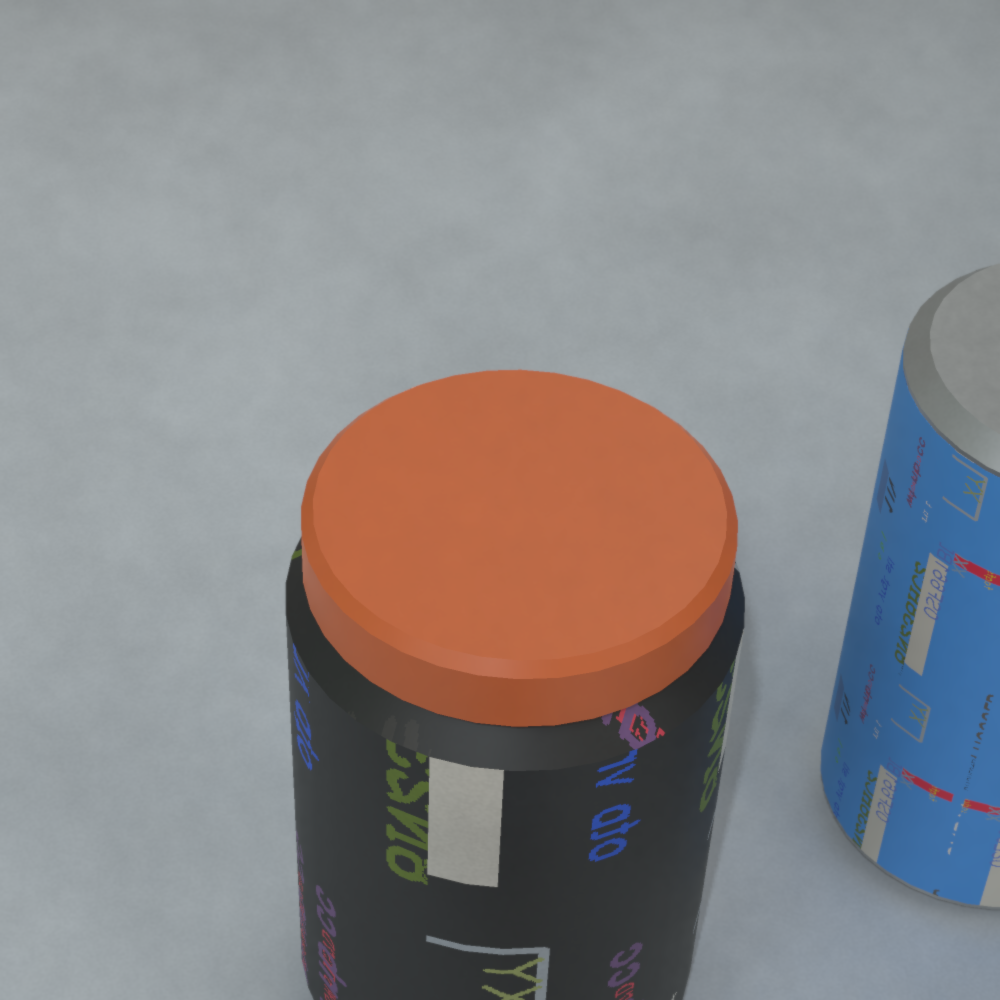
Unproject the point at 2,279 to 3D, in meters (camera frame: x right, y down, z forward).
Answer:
(-0.130, -0.058, 0.603)

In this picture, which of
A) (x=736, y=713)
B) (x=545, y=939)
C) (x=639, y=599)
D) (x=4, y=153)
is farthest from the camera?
(x=4, y=153)

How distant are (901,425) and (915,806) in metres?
0.085

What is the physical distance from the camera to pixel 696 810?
39.1 centimetres

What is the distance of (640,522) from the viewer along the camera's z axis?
36.9 cm

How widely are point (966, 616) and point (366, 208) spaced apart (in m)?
0.267

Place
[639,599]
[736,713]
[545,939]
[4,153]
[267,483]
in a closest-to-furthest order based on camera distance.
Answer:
1. [639,599]
2. [545,939]
3. [736,713]
4. [267,483]
5. [4,153]

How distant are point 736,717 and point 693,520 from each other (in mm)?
143

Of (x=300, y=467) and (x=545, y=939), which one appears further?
(x=300, y=467)

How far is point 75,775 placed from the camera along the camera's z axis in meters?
0.486

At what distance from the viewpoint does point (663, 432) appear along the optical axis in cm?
38.4

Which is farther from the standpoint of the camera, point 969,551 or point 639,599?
point 969,551

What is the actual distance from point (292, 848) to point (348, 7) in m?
0.317

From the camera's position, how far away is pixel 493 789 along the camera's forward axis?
36.1 centimetres

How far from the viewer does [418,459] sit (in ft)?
1.239

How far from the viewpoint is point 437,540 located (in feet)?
1.195

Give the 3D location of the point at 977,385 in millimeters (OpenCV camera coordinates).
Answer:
(83, -20, 399)

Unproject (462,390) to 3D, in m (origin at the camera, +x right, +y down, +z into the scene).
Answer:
(-0.006, -0.019, 0.390)

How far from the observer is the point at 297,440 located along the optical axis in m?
0.562

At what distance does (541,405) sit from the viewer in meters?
0.388

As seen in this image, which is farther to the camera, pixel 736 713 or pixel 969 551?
pixel 736 713

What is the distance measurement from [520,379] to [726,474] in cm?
17.5

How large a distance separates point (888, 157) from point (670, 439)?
0.297 metres
